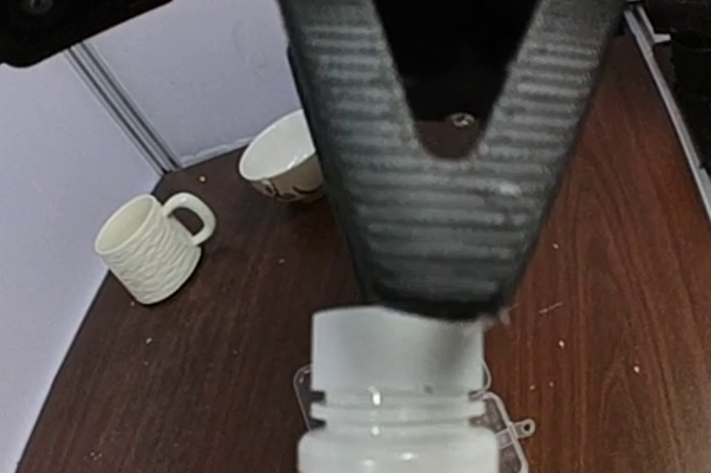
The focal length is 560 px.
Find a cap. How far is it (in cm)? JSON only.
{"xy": [368, 346], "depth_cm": 8.1}
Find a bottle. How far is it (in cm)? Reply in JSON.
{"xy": [398, 472], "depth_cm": 7.4}
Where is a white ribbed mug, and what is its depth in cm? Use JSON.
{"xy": [145, 245], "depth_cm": 55.5}
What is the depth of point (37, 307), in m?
0.624
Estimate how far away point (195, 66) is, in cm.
76.7
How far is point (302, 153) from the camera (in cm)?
59.9
